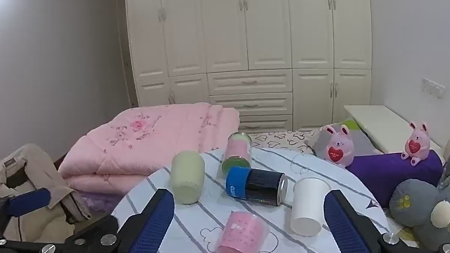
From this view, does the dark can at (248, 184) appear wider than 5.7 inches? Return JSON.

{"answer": false}

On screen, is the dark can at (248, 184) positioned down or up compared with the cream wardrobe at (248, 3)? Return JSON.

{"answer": "down"}

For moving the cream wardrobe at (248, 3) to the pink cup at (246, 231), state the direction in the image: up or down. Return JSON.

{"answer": "down"}

